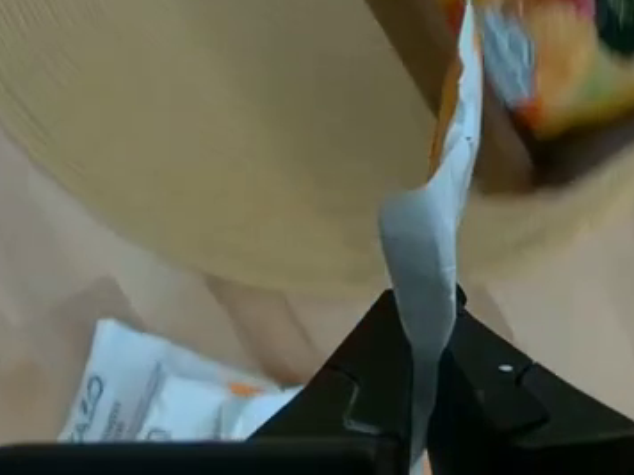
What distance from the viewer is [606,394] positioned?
257mm

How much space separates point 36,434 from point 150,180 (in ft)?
0.377

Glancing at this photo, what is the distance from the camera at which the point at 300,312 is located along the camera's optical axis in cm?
25.8

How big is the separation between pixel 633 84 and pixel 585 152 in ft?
0.088

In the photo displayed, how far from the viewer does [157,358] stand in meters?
0.254

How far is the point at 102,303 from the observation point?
0.835 ft

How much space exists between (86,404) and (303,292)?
10.2cm

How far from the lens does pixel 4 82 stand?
0.802 feet

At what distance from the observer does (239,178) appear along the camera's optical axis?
25.0 cm

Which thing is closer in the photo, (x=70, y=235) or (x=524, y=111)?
(x=524, y=111)

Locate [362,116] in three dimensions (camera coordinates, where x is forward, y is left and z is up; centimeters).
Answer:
(24.9, -2.0, 5.2)

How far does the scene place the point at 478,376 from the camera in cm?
7.0

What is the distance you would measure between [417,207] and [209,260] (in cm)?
18.2

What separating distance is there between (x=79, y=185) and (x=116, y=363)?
2.98 inches

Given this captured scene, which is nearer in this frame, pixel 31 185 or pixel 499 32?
pixel 499 32

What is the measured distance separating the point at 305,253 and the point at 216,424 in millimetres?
81

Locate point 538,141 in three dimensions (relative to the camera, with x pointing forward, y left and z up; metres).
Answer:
(0.200, -0.079, 0.034)

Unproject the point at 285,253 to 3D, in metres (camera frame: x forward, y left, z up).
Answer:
(0.254, 0.013, -0.007)

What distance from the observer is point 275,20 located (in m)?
0.244

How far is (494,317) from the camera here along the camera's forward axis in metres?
0.253
